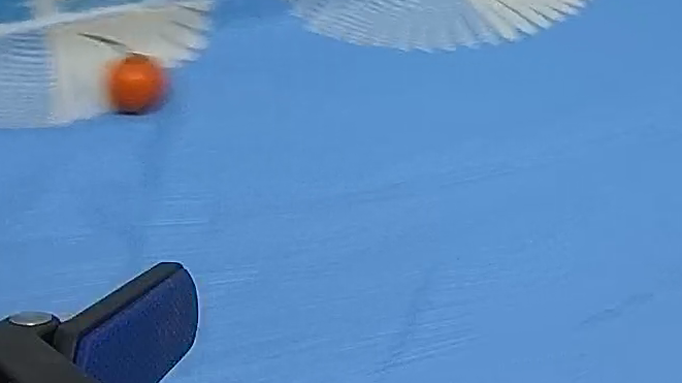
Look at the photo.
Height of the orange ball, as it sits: 2.4 centimetres.
